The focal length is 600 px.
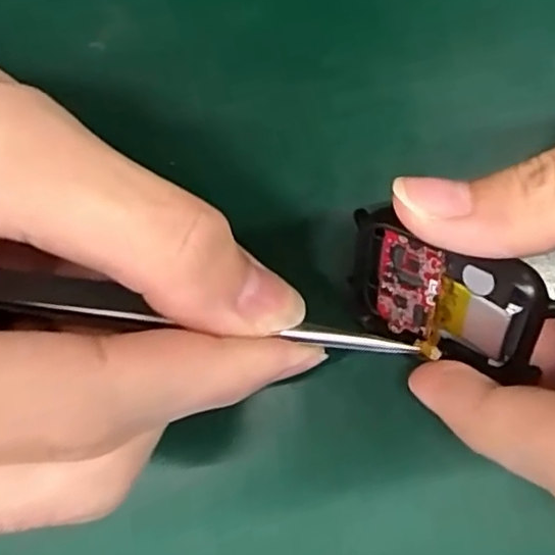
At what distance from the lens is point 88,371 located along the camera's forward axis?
0.373 ft

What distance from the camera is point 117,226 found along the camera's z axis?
0.391 feet

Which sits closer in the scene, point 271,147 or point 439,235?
point 439,235

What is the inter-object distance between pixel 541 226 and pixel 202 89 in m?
0.105

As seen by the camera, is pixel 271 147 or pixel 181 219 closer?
pixel 181 219

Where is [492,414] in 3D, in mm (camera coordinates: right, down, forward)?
(42, 26, 116)

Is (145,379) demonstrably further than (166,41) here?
No

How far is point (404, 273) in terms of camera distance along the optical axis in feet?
0.444

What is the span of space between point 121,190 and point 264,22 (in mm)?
78

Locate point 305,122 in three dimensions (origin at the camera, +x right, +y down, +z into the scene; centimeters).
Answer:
(0.8, -4.3, 16.4)

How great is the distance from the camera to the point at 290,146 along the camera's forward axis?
165 millimetres

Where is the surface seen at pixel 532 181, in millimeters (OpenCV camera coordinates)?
(50, -18, 109)

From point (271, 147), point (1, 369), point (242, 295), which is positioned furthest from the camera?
point (271, 147)

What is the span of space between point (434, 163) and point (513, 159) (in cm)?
2.1

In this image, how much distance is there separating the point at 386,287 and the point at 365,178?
1.35 inches

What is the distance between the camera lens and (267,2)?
168 millimetres

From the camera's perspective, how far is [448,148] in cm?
15.3

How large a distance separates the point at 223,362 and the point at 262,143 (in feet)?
0.214

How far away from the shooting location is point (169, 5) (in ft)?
0.564

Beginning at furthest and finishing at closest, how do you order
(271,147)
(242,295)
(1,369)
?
(271,147)
(242,295)
(1,369)

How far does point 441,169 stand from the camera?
6.04 inches

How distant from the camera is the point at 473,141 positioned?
0.495ft

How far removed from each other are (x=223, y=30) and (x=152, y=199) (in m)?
0.074
